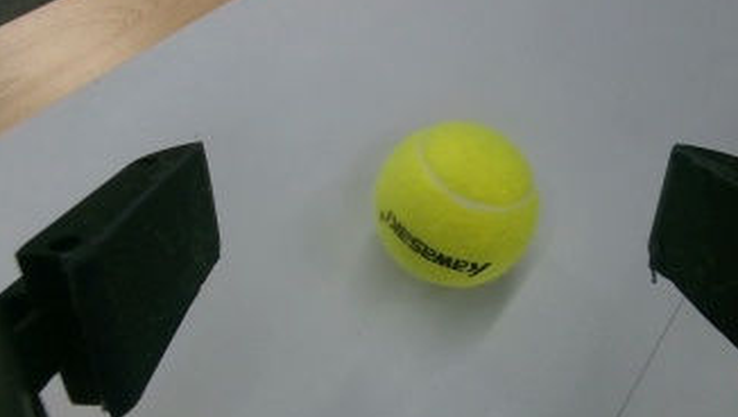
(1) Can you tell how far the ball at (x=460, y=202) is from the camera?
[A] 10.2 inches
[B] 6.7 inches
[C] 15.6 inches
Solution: B
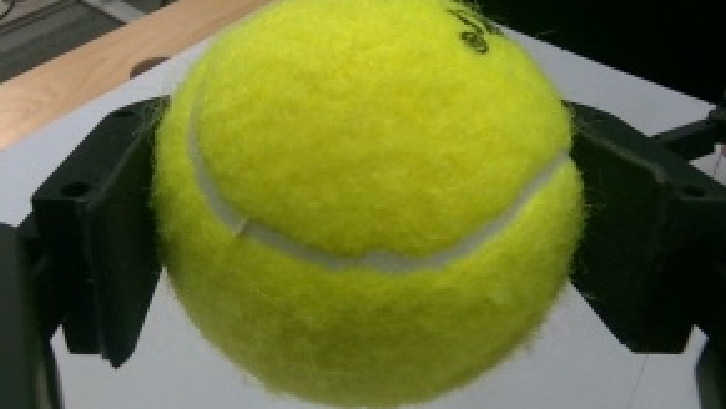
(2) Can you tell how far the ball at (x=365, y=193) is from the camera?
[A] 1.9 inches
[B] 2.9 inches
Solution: B
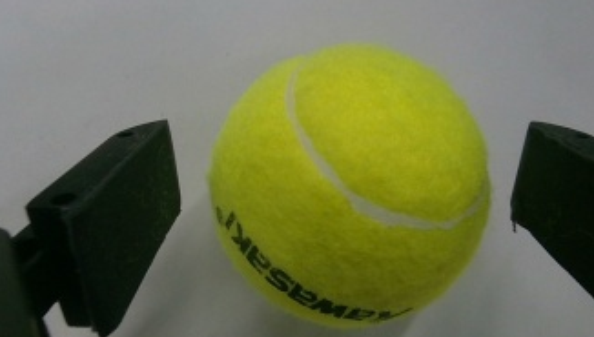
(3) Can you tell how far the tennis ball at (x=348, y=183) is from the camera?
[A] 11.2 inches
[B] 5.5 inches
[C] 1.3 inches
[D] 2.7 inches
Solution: D
